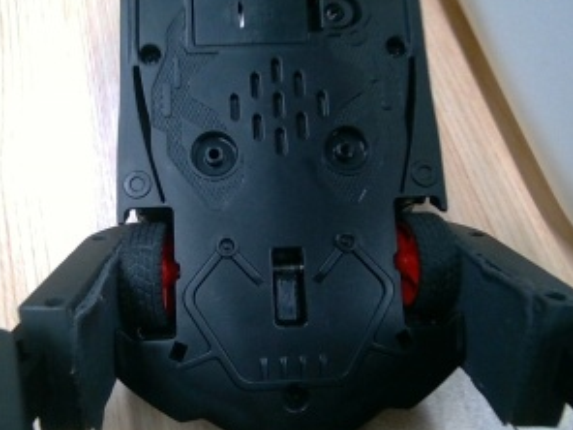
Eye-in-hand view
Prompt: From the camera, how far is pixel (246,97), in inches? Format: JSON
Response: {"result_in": 3.3}

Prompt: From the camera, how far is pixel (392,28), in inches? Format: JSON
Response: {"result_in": 3.5}

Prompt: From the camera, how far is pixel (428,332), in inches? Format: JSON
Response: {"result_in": 3.2}

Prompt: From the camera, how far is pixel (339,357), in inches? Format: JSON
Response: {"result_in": 3.0}

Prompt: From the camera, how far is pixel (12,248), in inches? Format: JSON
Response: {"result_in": 4.1}

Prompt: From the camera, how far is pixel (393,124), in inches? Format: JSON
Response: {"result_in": 3.4}

